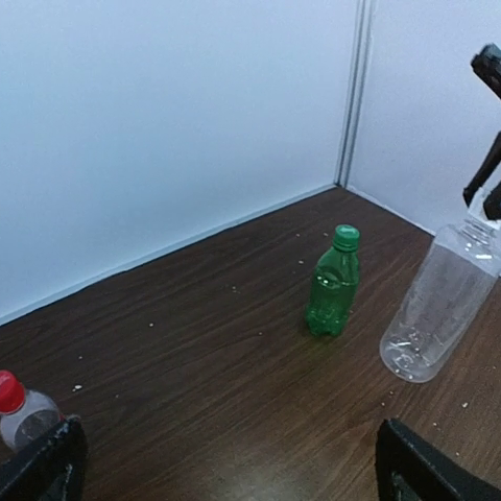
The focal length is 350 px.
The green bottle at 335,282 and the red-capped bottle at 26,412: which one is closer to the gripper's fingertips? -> red-capped bottle
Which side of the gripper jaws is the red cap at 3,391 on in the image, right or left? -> left
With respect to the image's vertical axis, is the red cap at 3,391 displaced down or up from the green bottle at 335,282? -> down
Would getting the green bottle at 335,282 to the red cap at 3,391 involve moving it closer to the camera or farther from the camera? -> closer
